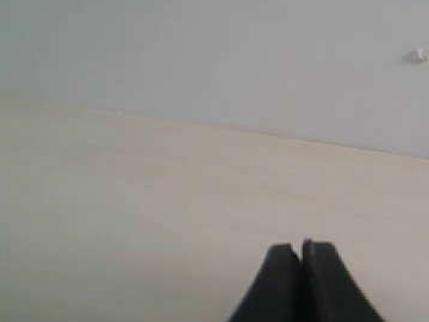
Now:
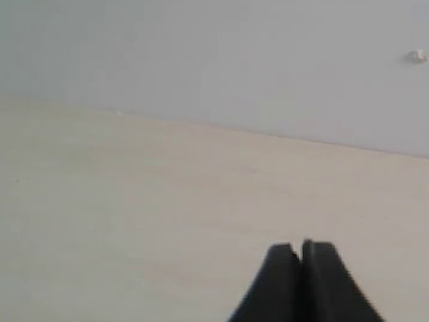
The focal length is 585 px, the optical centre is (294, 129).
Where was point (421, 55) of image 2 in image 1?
[421, 55]
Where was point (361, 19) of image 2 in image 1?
[361, 19]
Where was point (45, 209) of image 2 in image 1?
[45, 209]
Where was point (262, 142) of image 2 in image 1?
[262, 142]
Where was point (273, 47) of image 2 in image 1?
[273, 47]
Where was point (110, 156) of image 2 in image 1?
[109, 156]
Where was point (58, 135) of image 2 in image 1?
[58, 135]
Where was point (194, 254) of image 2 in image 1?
[194, 254]
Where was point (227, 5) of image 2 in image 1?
[226, 5]
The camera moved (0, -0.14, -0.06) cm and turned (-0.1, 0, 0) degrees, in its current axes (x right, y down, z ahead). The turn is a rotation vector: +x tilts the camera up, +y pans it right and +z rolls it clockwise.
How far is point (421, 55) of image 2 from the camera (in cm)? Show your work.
In image 1: (421, 55)
Lens distortion: small
Without the rotation = (421, 55) rotated by (0.1, 0, 0) degrees = (421, 54)
Disparity in y = 54 - 55 = -1 px, too small to triangulate
Estimated depth ≈ 65.2 cm
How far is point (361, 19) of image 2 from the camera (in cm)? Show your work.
In image 1: (361, 19)
Lens distortion: small
Without the rotation = (361, 19) rotated by (0.1, 0, 0) degrees = (361, 18)
Disparity in y = 18 - 19 = -1 px, too small to triangulate
Estimated depth ≈ 63.5 cm
